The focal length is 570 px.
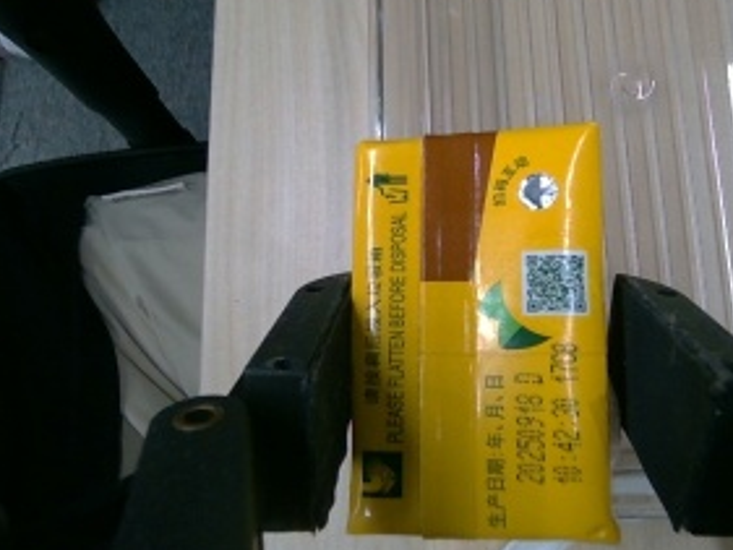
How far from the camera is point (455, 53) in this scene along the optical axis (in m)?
0.217

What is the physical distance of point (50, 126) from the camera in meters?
1.112

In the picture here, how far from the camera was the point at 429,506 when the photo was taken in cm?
8.0

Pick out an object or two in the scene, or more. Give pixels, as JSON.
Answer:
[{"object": "carton", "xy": [481, 324]}]

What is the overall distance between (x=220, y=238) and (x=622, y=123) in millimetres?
157

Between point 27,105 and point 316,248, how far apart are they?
1148 mm

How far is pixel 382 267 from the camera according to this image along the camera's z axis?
85mm

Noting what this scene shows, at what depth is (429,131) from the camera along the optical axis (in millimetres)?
214

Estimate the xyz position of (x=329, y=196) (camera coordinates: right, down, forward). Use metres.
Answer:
(-0.013, -0.030, 0.218)

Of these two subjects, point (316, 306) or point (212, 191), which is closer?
point (316, 306)

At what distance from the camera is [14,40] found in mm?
391

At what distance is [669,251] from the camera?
18.4 cm

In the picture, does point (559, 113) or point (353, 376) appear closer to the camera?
point (353, 376)

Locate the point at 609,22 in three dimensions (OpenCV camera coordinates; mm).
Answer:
(91, -95, 204)

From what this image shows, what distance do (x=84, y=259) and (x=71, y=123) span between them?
883mm

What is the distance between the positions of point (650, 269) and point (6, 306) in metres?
0.312

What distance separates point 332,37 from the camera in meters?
0.231

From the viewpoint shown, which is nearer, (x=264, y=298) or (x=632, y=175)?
(x=632, y=175)
